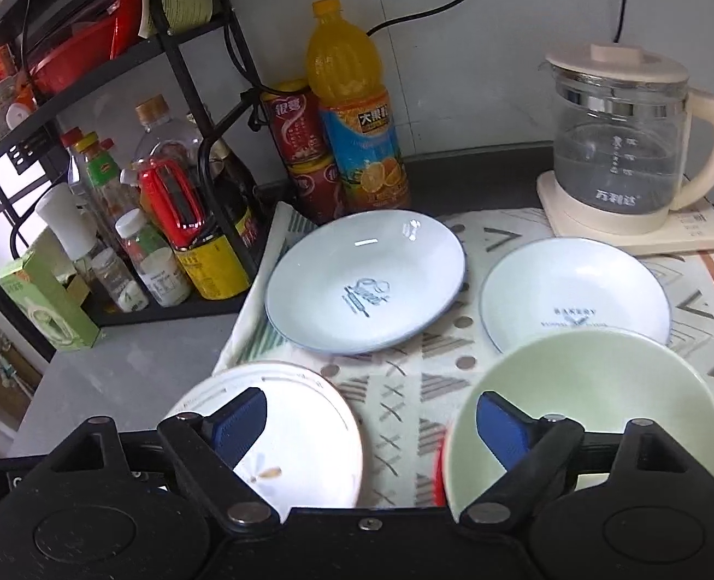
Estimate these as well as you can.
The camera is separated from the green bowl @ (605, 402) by 0.216 m.
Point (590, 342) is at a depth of 0.207 m.
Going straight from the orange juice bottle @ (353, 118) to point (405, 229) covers 0.135 m.
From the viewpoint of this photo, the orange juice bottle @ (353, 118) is 0.409 m away.
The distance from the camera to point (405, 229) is 0.447 m.
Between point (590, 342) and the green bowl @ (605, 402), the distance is 0.047 m.
